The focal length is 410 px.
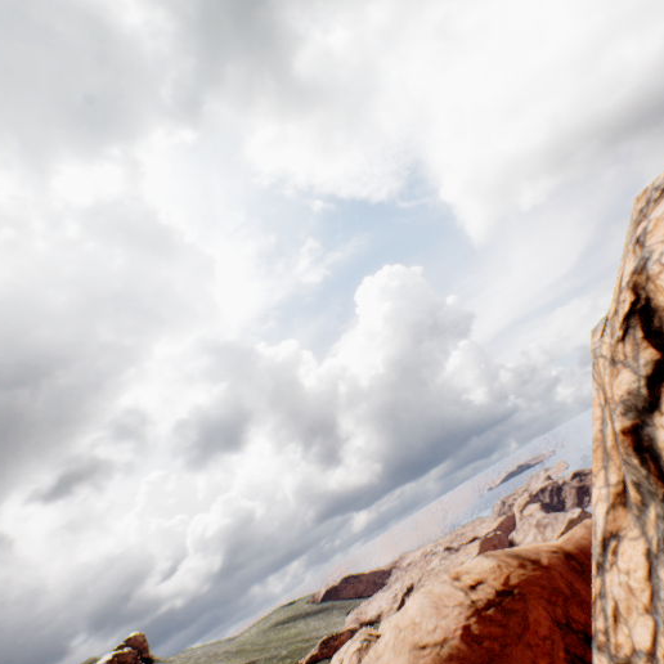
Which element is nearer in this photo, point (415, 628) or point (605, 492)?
point (605, 492)

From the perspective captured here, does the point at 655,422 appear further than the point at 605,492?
No

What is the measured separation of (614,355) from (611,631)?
546cm

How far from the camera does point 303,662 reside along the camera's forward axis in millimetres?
81572

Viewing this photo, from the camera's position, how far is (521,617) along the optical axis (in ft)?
43.0

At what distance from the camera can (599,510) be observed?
944 centimetres

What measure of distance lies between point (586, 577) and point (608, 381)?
10035 mm

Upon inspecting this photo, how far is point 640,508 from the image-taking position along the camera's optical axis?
26.2ft

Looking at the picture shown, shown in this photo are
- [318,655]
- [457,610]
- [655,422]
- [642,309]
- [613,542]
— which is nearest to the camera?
[655,422]

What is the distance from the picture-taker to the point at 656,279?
750 centimetres

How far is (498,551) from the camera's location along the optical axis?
15.9 metres

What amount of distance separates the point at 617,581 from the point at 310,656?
92020mm

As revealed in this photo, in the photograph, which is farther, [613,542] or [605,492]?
[605,492]

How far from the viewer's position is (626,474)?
8.14m

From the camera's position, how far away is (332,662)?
7658cm

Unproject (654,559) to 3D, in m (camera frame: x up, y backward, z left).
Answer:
(-4.11, -7.46, -5.90)

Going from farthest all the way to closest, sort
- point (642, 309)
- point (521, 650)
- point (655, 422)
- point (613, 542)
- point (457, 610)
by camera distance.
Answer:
point (457, 610) → point (521, 650) → point (613, 542) → point (642, 309) → point (655, 422)

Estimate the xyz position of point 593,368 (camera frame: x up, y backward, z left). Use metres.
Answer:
(-0.92, -10.55, -6.93)

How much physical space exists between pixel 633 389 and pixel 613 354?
1.01 m

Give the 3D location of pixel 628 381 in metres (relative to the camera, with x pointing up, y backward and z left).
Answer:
(-0.97, -8.08, -6.02)

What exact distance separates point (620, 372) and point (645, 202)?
3.97 meters

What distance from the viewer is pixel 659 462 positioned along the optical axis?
7.38 meters

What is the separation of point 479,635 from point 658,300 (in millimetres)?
11539
